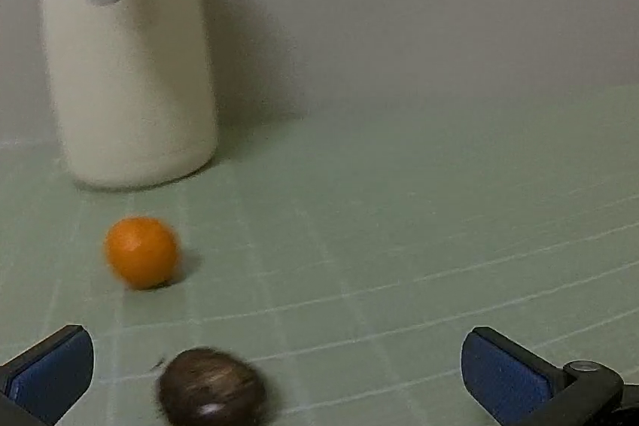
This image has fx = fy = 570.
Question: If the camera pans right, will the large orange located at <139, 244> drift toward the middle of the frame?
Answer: no

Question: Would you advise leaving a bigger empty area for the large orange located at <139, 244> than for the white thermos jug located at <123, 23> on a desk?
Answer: no

